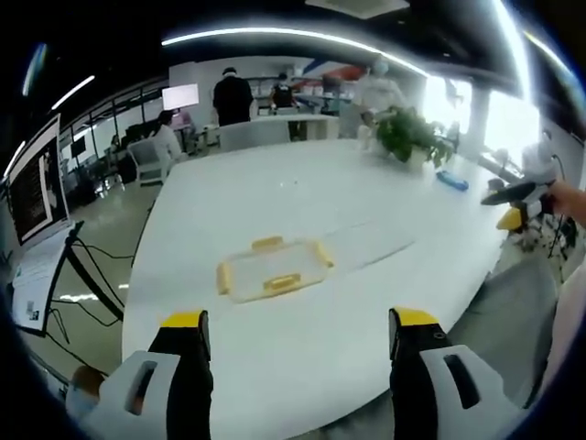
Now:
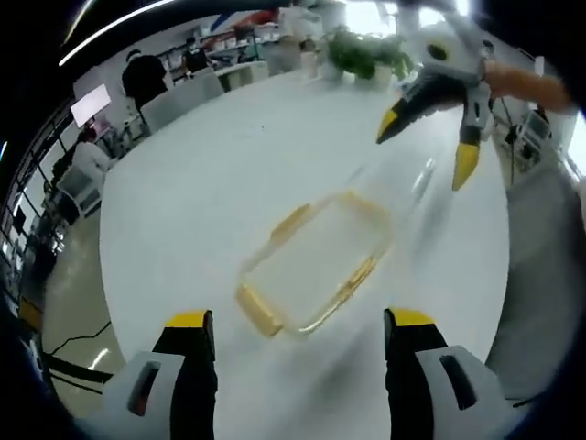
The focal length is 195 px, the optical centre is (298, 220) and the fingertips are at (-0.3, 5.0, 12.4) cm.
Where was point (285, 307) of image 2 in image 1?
[237, 285]
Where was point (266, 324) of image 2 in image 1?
[222, 287]
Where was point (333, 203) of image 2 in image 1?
[303, 244]
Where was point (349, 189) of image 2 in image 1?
[319, 239]
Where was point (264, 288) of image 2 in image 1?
[233, 272]
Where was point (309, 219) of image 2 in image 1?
[282, 247]
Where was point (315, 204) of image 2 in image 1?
[291, 240]
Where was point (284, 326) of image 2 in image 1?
[229, 293]
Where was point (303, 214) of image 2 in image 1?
[278, 242]
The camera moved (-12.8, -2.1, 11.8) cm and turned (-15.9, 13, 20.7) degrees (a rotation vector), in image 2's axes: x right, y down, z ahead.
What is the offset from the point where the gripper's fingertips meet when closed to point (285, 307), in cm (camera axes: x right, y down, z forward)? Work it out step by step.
Same point in image 1: (237, 285)
Lens distortion: small
Without the rotation = (237, 285) rotated by (15.9, -13, -20.7) degrees = (210, 258)
Shift in x = 210 - 285 = -75 px
Pixels from centre = 210 - 298 = -88 px
Depth = (focal length * move right - pixels from centre * move ahead) / shift = (195 * (-12.8) - (-88) * 11.8) / (-75) = (-2496 - (-1038.4)) / (-75) = -1457.6 / (-75) = 19.4 cm
Right of the camera ≈ -1.5 cm
Down from the camera ≈ 9.4 cm
Offset = (right, down, depth) - fingertips = (-1.5, 9.4, 19.4) - (-0.3, 5.0, 12.4) = (-1.2, 4.4, 7.0) cm
Between the fingers? no
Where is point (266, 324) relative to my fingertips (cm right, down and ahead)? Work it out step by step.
Same point in image 1: (222, 287)
Lens distortion: too large to triangulate
Depth by eye ≈ 17.6 cm
Right of the camera ≈ -3.3 cm
Down from the camera ≈ 10.6 cm
Offset = (right, down, depth) - fingertips = (-3.3, 10.6, 17.6) - (-0.3, 5.0, 12.4) = (-3.0, 5.6, 5.2) cm
Between the fingers? no
